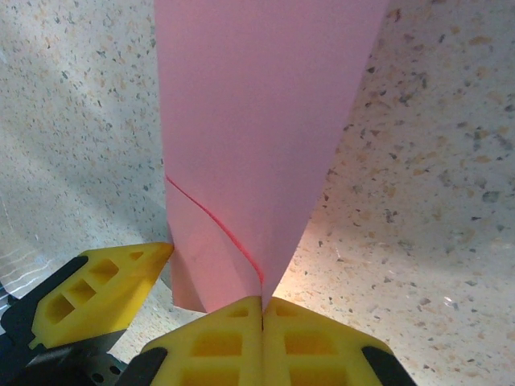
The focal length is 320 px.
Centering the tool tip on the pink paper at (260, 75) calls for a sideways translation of 1 mm left.
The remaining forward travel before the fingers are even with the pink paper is 37 mm.
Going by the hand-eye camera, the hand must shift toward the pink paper up.
